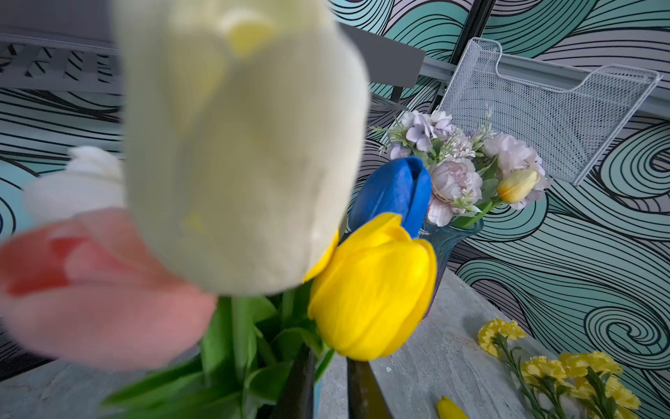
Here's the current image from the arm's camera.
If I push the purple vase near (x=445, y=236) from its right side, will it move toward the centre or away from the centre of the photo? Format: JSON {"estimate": "toward the centre"}
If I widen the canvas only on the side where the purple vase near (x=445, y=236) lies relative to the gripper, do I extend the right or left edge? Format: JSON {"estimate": "right"}
